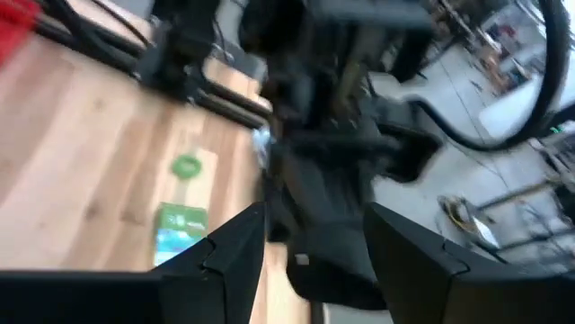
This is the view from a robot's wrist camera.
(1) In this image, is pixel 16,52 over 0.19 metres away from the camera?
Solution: yes
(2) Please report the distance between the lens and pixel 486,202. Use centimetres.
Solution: In this image, the depth of pixel 486,202 is roughly 358.1 centimetres.
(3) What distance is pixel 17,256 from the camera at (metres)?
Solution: Pixel 17,256 lies at roughly 0.346 metres from the camera.
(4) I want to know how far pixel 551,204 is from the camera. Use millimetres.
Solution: From the viewpoint of this photo, pixel 551,204 is 3782 millimetres away.
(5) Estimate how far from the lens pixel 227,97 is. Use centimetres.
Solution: Pixel 227,97 sits 68.3 centimetres from the camera.
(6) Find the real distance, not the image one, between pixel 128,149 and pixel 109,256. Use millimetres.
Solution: The distance from pixel 128,149 to pixel 109,256 is 179 millimetres.
